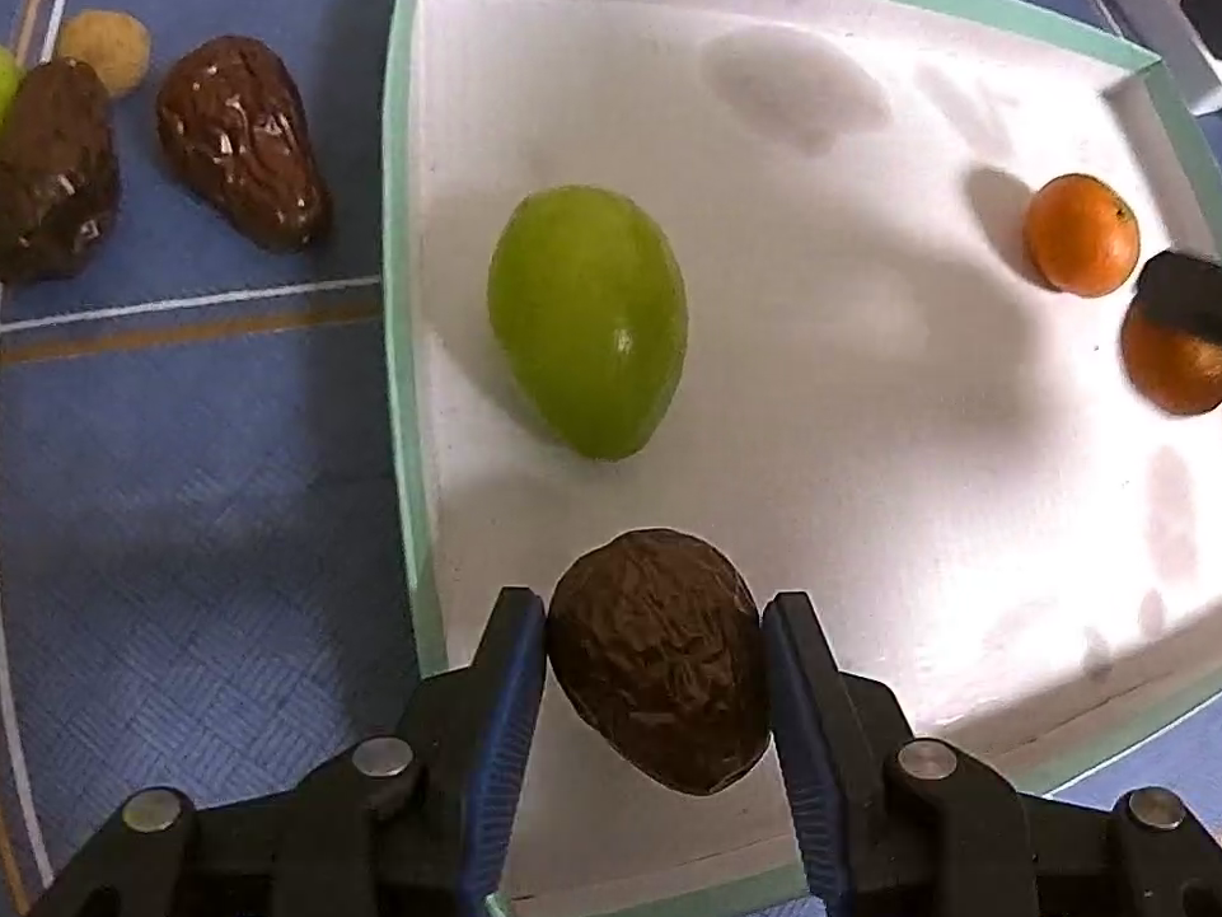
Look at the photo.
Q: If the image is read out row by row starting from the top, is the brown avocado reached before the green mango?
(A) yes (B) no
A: (B)
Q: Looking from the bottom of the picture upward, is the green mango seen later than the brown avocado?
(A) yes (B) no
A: (A)
